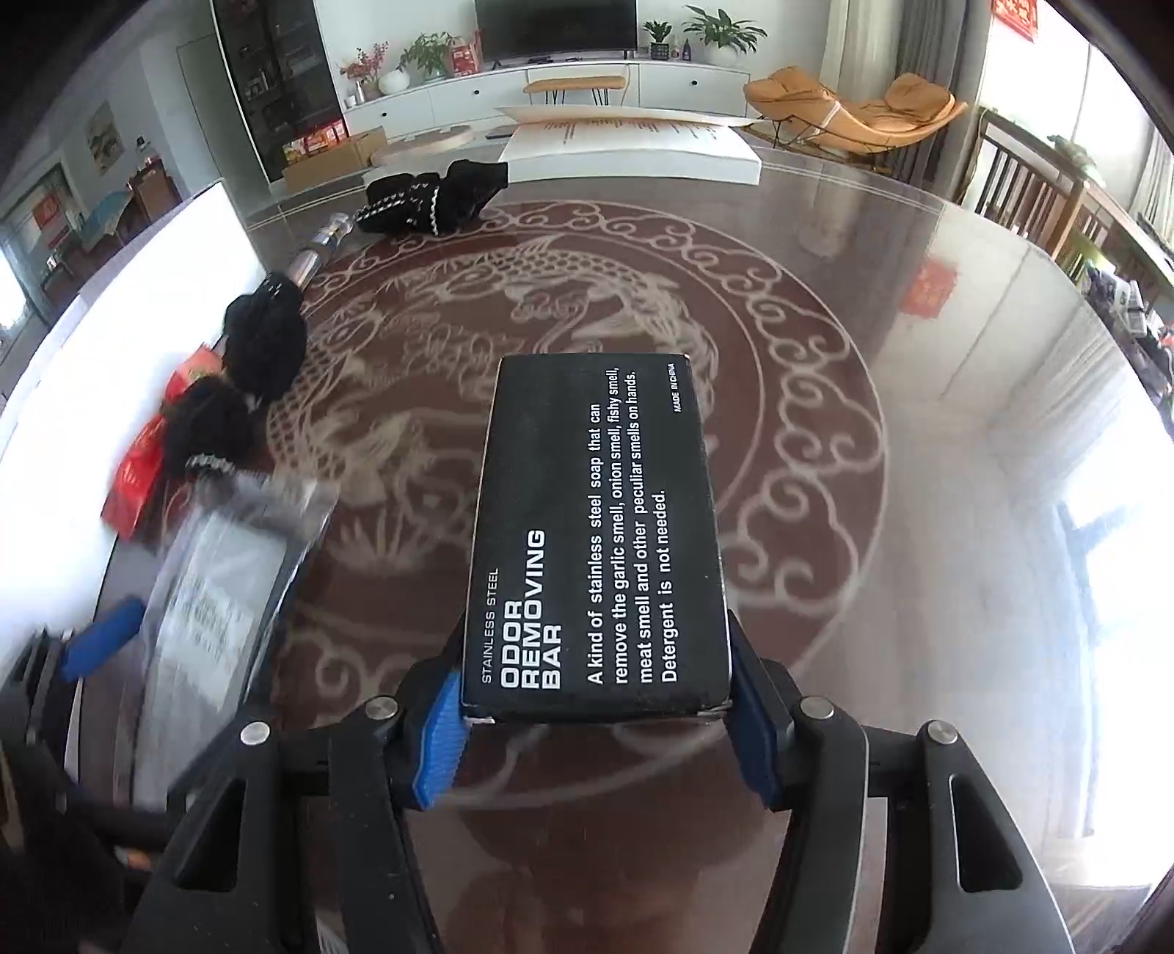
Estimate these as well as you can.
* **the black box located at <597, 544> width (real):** 0.057 m
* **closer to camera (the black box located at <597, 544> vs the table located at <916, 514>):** The black box
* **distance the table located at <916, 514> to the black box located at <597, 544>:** 0.124 m
